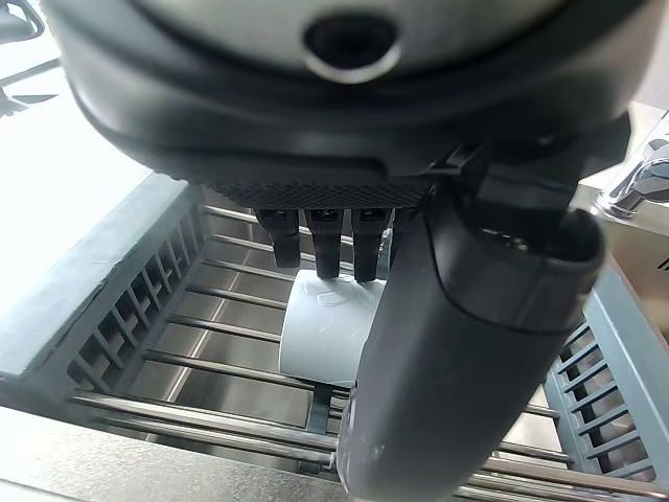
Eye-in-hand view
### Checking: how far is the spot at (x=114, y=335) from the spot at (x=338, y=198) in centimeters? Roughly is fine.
16 cm

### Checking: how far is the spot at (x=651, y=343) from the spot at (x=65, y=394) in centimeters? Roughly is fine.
33 cm

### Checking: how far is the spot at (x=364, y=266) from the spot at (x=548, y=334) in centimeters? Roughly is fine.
11 cm

